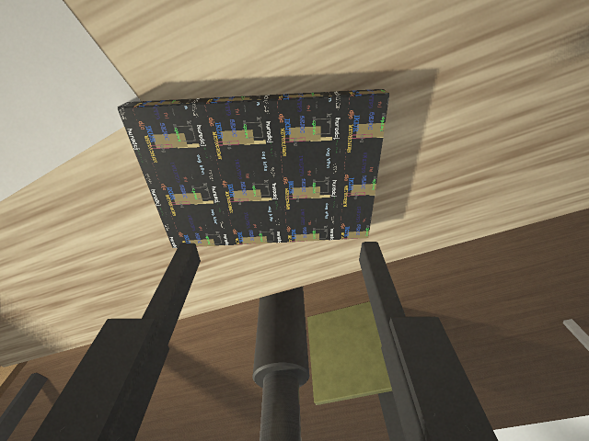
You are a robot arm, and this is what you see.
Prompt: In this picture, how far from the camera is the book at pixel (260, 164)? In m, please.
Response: ~0.229 m.

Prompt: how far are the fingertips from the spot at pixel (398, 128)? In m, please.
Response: ~0.151 m.

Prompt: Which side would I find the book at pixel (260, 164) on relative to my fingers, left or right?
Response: Left.

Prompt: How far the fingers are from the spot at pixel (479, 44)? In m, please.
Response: ~0.205 m.

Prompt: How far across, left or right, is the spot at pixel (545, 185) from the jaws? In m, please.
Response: Right 0.251 m.

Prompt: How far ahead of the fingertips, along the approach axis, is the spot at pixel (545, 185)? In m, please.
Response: ~0.115 m.

